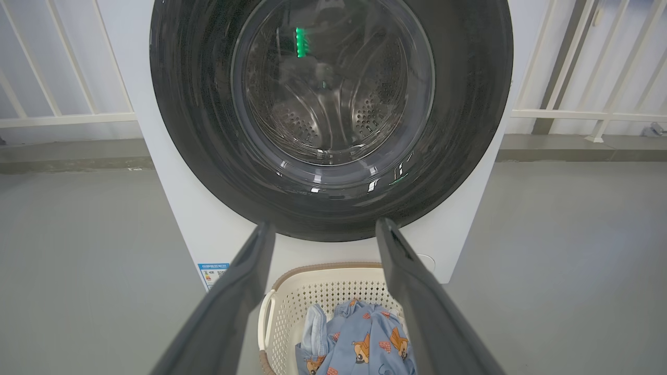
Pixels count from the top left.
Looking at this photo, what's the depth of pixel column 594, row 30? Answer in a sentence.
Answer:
The camera depth at pixel column 594, row 30 is 106.3 cm.
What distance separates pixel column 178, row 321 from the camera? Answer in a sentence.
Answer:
In this image, the depth of pixel column 178, row 321 is roughly 53.7 cm.
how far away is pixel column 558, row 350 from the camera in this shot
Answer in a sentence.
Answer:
Pixel column 558, row 350 appears at a camera distance of 48.9 cm.
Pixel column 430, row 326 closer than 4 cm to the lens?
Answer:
No.
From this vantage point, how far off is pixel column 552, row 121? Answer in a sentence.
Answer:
The camera sees pixel column 552, row 121 at a depth of 134.6 cm.
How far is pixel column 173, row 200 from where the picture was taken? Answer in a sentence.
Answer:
The camera sees pixel column 173, row 200 at a depth of 44.3 cm.
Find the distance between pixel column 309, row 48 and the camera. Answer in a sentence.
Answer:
The z-distance from the camera to pixel column 309, row 48 is 37.3 cm.
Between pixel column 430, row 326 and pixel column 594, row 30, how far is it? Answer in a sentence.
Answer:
In the real scene, pixel column 594, row 30 and pixel column 430, row 326 are separated by 166.8 cm, point to point.
